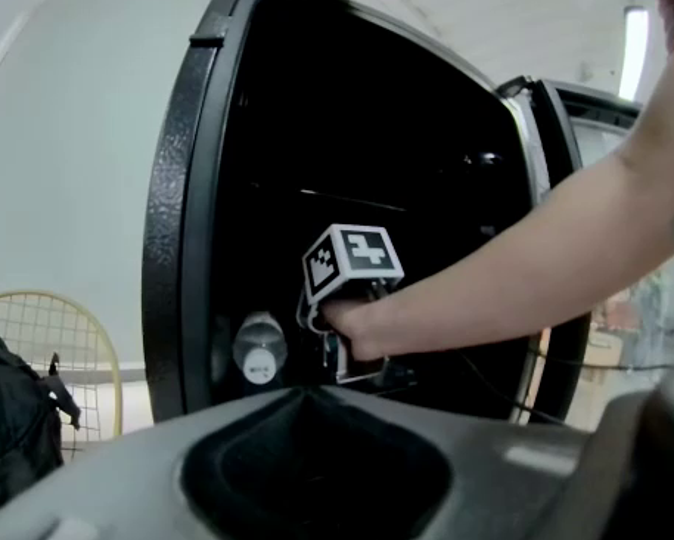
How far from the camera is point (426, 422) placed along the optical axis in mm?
67

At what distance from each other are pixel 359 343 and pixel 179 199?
192 mm

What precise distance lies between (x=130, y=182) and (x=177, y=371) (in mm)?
705

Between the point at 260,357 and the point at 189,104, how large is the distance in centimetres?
20.5

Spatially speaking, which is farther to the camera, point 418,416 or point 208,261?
point 208,261

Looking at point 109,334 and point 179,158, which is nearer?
point 179,158

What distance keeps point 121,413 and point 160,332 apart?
27.9 cm

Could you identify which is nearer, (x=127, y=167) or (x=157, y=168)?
(x=157, y=168)

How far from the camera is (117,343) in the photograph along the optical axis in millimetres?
431

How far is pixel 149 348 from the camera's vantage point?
80 millimetres

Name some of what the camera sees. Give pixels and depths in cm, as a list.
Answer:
- fridge (186, 198): 8.9 cm

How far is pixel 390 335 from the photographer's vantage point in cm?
19.7

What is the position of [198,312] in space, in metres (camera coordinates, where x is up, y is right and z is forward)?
(-0.020, -0.066, 0.091)

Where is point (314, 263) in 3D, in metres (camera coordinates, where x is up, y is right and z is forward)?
(0.007, -0.023, 0.229)

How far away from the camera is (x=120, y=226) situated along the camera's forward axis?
1.450 feet

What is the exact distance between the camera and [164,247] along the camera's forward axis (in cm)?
8.5

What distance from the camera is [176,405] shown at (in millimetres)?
88

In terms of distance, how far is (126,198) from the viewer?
1.470 feet
